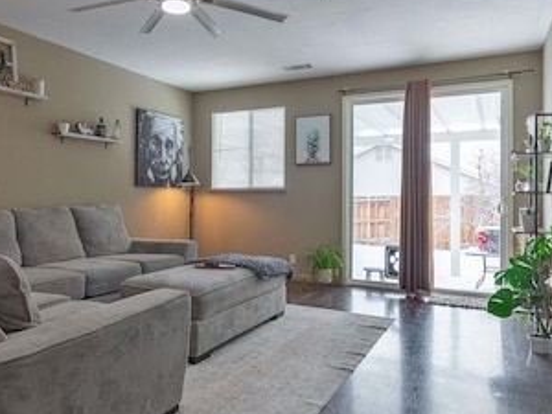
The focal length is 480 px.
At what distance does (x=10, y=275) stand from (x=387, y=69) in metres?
4.98

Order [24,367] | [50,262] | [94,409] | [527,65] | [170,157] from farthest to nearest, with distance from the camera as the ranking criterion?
[170,157] → [527,65] → [50,262] → [94,409] → [24,367]

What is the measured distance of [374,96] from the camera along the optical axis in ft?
18.9

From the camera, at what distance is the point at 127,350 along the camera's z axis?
1.80m

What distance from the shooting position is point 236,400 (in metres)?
2.41

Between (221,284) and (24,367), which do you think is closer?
(24,367)

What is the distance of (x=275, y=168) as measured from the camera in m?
6.26

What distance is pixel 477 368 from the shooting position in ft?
10.2

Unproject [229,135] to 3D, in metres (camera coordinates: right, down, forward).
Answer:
(-0.69, -0.98, 6.52)

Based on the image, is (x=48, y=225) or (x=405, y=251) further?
(x=405, y=251)

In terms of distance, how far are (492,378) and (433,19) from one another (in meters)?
2.81

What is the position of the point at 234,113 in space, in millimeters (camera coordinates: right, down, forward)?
(-606, -1265, 6460)

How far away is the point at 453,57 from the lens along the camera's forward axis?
531cm

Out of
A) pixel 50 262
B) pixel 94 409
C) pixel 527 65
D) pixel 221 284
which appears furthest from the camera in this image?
pixel 527 65

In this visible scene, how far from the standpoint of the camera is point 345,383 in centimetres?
273

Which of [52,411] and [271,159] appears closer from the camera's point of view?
[52,411]

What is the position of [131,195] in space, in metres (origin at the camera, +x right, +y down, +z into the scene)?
(-1.75, -0.13, 5.49)

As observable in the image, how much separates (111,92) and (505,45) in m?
4.01

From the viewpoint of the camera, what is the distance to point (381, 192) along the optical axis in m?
5.95

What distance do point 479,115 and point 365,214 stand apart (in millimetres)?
1625

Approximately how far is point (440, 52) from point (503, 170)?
4.50ft

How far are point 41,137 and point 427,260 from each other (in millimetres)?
4160

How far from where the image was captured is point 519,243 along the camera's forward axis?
4912mm
